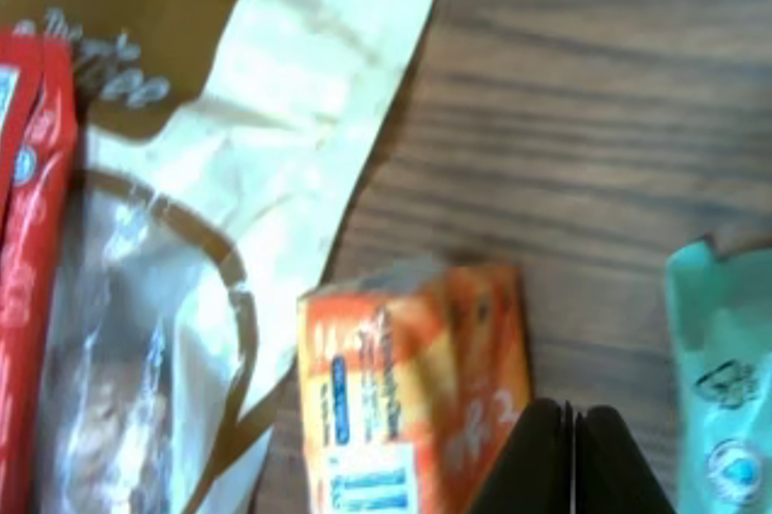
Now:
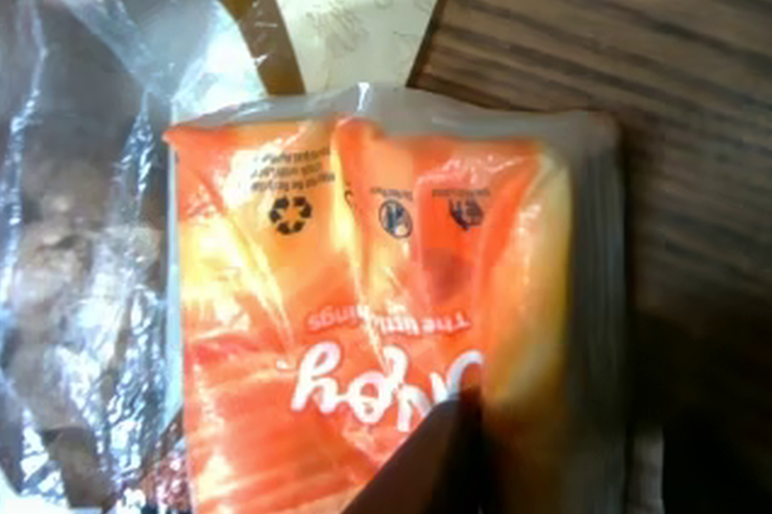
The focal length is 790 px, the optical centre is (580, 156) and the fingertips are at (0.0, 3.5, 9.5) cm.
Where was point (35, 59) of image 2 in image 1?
[102, 302]
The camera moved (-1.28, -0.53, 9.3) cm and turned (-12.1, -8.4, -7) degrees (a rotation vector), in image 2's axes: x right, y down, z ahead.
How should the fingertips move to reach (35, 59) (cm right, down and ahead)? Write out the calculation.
In image 1: (102, 302)
Lens distortion: small
Corrected for the turn = (102, 302) rotated by (12.1, 8.4, 7) degrees = (249, 82)
Shift in x = 249 - 35 = 214 px
Pixels from centre = 249 - 580 = -331 px
Depth = (focal length * move right - pixels from centre * move ahead) / shift = (790 * (-1.28) - (-331) * 9.3) / 214 = (-1011.2 - (-3078.3)) / 214 = 2067.1 / 214 = 9.7 cm
Right of the camera = (x - centre x) * depth / focal length = (35 - 580) * 9.7 / 790 = -6.7 cm
Down from the camera = (y - centre y) * depth / focal length = (59 - 156) * 9.7 / 790 = -1.2 cm
Offset = (right, down, depth) - fingertips = (-6.7, -1.2, 9.7) - (0.0, 3.5, 9.5) = (-6.7, -4.7, 0.2) cm
Would closing now pinch that exact spot? no
